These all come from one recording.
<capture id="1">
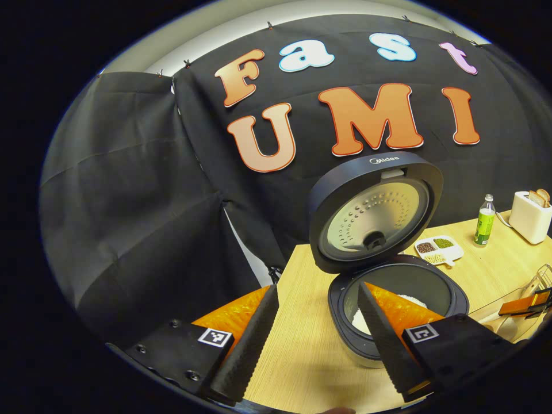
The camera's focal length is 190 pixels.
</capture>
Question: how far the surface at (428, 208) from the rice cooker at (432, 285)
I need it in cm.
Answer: 17.3 centimeters

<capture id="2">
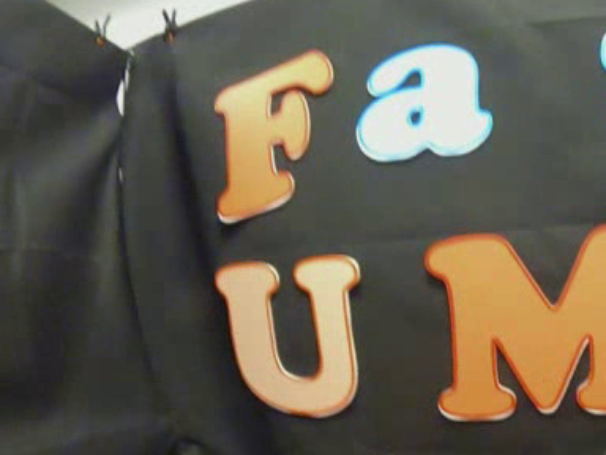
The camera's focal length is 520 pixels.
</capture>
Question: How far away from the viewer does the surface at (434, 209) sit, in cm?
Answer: 78.7 centimeters

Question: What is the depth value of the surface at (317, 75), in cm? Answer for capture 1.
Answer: 54.0 centimeters

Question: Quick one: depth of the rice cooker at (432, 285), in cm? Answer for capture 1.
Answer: 21.9 centimeters

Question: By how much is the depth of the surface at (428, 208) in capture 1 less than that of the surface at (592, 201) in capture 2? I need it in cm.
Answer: 40.8 centimeters

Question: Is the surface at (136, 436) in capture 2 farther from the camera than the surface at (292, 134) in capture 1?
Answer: yes

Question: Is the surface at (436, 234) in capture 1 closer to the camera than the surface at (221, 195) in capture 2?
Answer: yes

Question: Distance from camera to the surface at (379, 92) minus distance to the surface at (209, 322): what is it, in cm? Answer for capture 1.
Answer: 37.8 centimeters

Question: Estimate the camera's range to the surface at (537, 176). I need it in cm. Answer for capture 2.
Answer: 69.5 centimeters

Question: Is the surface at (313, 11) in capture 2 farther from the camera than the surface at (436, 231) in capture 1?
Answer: yes

